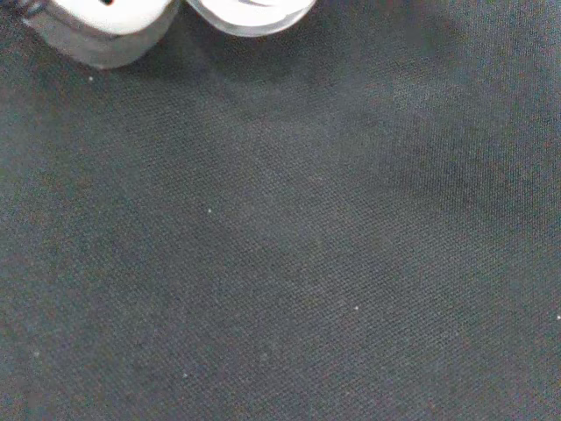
Q1. What depth does the camera see the surface at (518, 118) at, in mm? No need to be exact. Reply in plain English.
A1. That's 146 millimeters.

Q2. What margin of depth does the surface at (471, 33) have over the surface at (306, 237), in mm? No need to be exact. Reply in plain English.
A2. The surface at (471, 33) sits 32 millimeters further back.

Q3. What is the distance between the camera and the surface at (133, 101), in mm? No need to be exact. Reply in plain English.
A3. The surface at (133, 101) sits about 118 millimeters away.

Q4. Range to the surface at (137, 291), in mm? No need to be exact. Reply in plain English.
A4. I'd say 106 millimeters.

